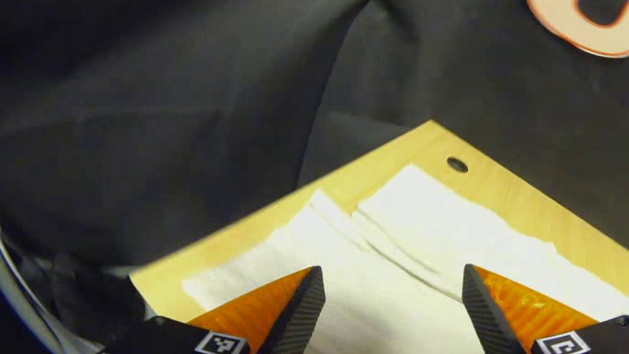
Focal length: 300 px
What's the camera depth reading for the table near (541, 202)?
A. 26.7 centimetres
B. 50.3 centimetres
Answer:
B.
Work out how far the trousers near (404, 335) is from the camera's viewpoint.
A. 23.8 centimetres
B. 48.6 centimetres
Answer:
A.
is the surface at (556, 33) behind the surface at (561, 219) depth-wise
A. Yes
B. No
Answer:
B.
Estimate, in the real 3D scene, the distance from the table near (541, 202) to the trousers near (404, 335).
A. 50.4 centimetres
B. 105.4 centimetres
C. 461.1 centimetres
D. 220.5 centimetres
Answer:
A.
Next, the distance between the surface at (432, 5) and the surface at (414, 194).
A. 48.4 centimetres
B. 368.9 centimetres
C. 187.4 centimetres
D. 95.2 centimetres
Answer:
A.
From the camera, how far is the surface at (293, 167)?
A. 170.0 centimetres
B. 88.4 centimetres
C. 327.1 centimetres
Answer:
B.
